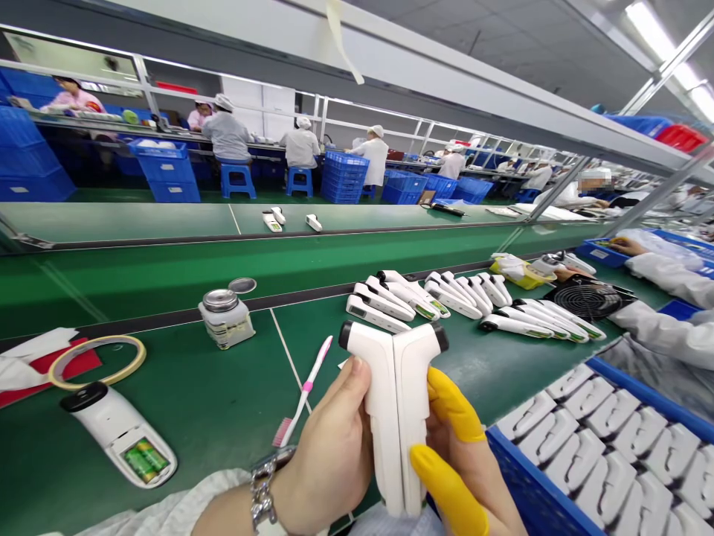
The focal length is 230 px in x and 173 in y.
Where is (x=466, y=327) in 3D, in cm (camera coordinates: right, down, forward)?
(23.4, 16.8, 50.4)

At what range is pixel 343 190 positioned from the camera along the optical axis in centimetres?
322.3

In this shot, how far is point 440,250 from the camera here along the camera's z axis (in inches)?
51.07

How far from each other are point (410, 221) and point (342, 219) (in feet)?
1.224

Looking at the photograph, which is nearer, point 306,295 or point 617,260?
point 306,295

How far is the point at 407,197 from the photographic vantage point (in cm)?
383.3

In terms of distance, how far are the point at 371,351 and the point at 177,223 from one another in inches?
31.68

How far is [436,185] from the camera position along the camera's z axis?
3.968 m

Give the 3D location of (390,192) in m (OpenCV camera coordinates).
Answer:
(0.555, -1.662, 3.931)

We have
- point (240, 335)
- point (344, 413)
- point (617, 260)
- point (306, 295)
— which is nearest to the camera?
point (344, 413)

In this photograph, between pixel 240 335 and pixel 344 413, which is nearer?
pixel 344 413

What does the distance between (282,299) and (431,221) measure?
1.046 meters

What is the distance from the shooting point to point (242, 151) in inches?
102.17

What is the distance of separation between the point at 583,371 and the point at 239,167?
3272 mm

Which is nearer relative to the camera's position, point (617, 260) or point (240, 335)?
point (240, 335)

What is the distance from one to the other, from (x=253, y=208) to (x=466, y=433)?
3.495ft

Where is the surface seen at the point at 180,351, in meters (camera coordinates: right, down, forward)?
(-0.267, 0.168, 0.341)

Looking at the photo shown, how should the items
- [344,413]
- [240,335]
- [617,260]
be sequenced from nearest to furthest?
[344,413] < [240,335] < [617,260]

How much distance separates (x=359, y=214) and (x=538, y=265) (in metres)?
0.747

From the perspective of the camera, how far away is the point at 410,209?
1.338 m

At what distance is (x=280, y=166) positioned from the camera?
3633 millimetres

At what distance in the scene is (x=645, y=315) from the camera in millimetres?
584

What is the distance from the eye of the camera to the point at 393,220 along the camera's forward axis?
1161 mm
